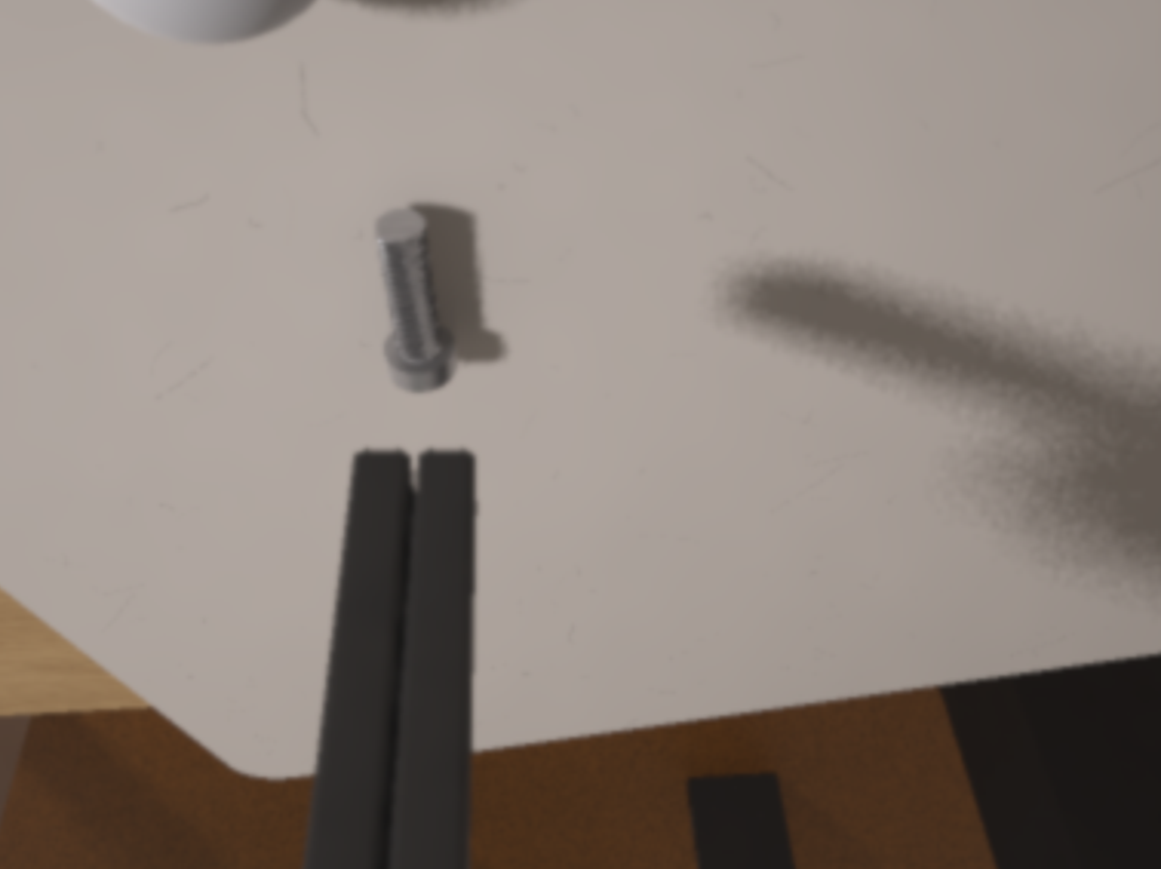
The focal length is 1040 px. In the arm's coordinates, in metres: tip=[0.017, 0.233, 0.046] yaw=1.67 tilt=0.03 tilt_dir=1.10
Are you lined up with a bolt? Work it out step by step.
Bolt: pixel (413, 305)
Going straight down, the gripper lands at: (428, 177)
Gap right in the picture ≈ -0.003 m
Gap up in the picture ≈ -0.018 m
Picture right, in the arm's axes = (cos(yaw), sin(yaw)) = (cos(1.67), sin(1.67)) = (-0.099, 0.995)
Picture up, in the arm's axes = (-sin(yaw), cos(yaw)) = (-0.995, -0.099)
Move = gap right × picture right + gap up × picture up = -0.003 × (-0.099, 0.995) + (-0.018) × (-0.995, -0.099) = (0.018, -0.001) m
Goal = tip + move = (0.017, 0.233) + (0.018, -0.001) = (0.035, 0.232) m
Distance to move = √(0.018² + (-0.001)²) = 0.018 m
Lined up (within 0.02 m)? 0.018 < 0.02, so yes
